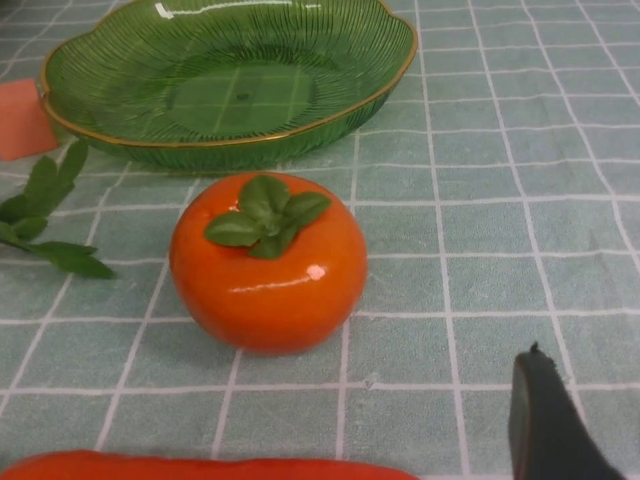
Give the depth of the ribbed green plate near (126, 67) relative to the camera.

46.9 centimetres

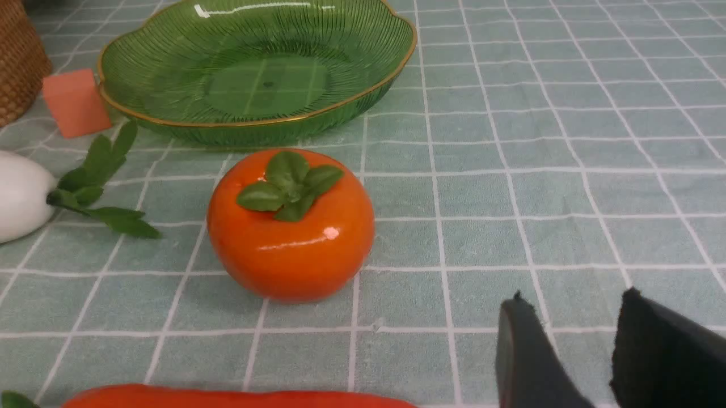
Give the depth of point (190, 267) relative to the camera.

30.1 centimetres

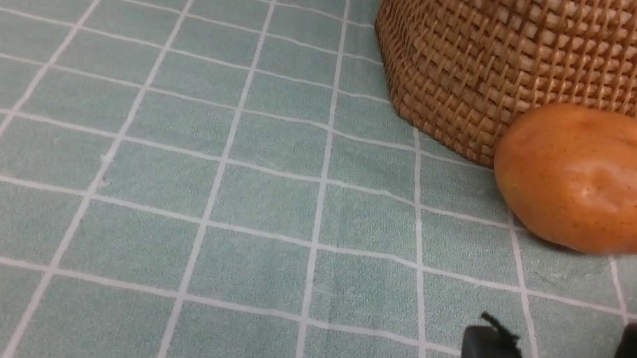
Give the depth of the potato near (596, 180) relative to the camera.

27.3 centimetres

